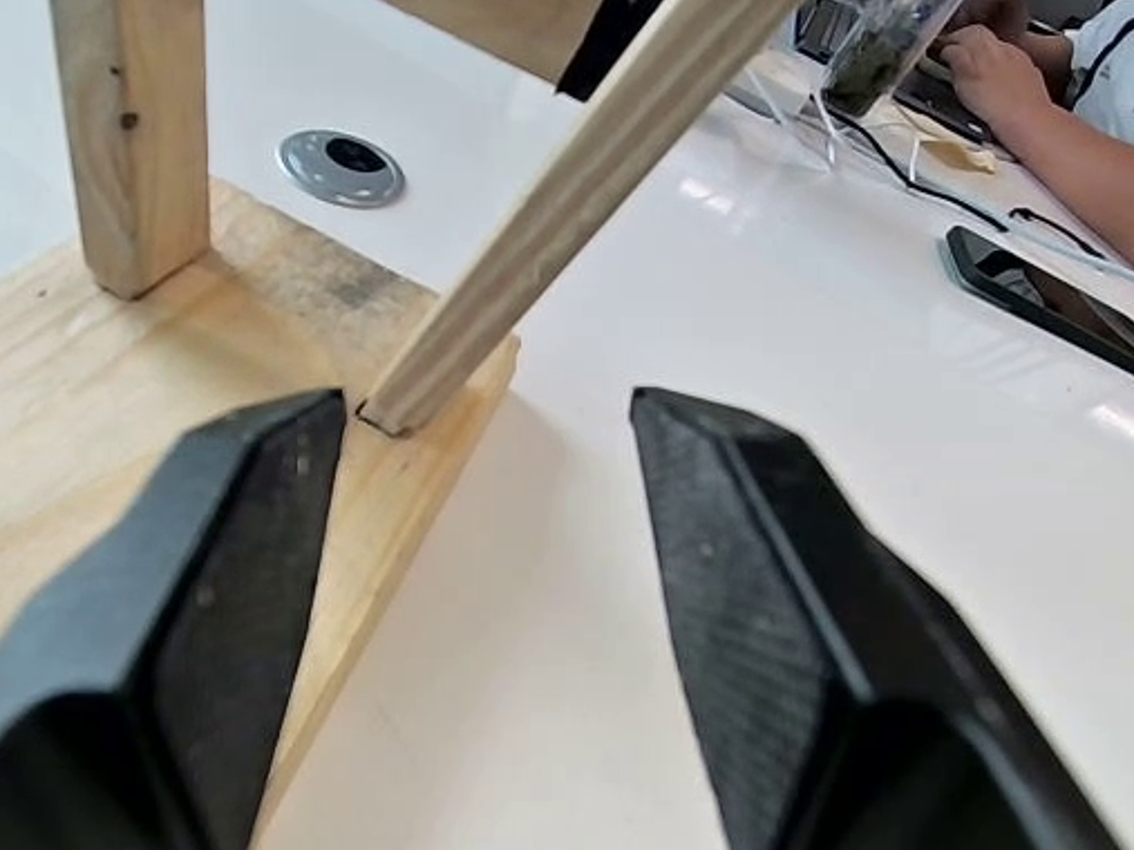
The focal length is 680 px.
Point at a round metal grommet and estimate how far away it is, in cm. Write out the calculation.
Position in the image: (332, 164)
Opposite edges: (281, 149), (402, 190)
Apparent size = √((402 − 281)² + (190 − 149)²) = 128 px
Physical size ≈ 5.8 cm
Depth = focal length × physical size / apparent size = 680 × 5.8 / 128 = 30.8 cm
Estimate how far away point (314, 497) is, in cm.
9.1
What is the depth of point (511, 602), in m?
0.197
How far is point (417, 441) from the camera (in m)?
0.194
